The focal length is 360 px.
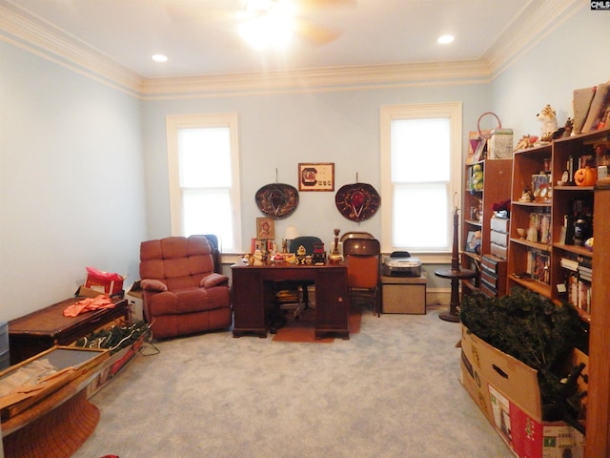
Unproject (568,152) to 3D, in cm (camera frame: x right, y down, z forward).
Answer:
(173, -50, 236)

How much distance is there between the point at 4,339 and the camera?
7.95 ft

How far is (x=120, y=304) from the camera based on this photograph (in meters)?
3.29

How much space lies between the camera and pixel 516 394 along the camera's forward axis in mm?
1878

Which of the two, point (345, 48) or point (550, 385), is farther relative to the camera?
point (345, 48)

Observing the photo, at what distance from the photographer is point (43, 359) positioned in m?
2.33

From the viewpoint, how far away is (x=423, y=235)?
14.8 feet

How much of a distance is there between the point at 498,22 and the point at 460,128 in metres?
1.27

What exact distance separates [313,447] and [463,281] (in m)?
2.92

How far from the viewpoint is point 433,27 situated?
10.7ft

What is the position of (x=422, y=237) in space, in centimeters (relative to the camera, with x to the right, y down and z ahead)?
(147, 10, 450)

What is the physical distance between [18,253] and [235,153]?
99.0 inches

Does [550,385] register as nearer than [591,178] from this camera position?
Yes

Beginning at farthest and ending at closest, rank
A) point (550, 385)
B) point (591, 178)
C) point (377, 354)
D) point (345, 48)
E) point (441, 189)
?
1. point (441, 189)
2. point (345, 48)
3. point (377, 354)
4. point (591, 178)
5. point (550, 385)

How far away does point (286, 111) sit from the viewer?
4535 mm

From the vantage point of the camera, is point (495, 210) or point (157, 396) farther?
point (495, 210)

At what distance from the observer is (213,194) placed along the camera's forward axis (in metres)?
4.74

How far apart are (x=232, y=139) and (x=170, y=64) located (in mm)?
1075

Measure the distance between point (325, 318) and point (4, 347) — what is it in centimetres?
246

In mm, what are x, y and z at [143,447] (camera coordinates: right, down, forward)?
(-909, 1230, 2029)

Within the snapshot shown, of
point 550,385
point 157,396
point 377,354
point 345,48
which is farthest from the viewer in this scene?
point 345,48

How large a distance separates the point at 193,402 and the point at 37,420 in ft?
2.88

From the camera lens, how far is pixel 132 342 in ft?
9.70
